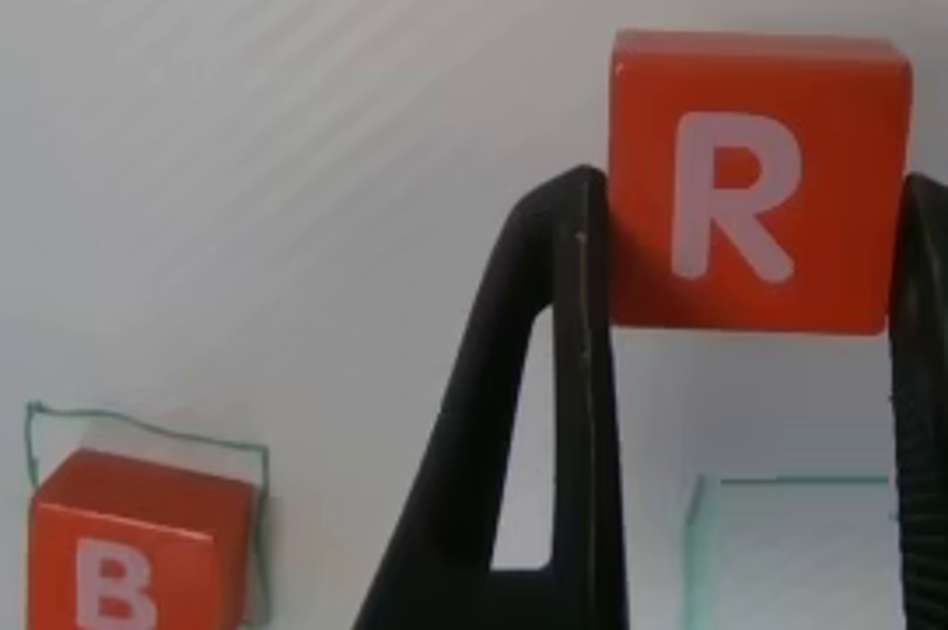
What's the camera's distance to the block @ (760, 120) in cm? Roughly is fine.

11 centimeters.

Does the block @ (760, 120) measure wider than 1.5 centimeters across?

Yes.

